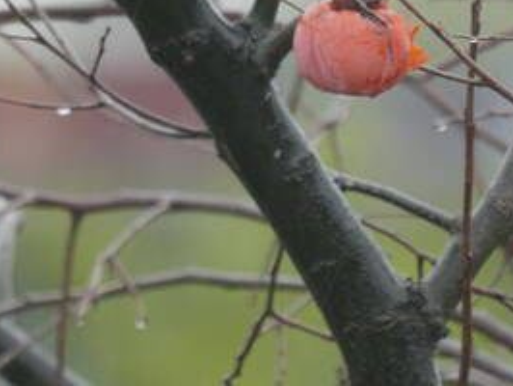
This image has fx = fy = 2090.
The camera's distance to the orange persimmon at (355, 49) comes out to 962 millimetres.
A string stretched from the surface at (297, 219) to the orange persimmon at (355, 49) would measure 110 millimetres.
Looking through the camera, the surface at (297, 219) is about 1030 millimetres away.
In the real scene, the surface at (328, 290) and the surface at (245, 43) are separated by 136 millimetres, point to point.
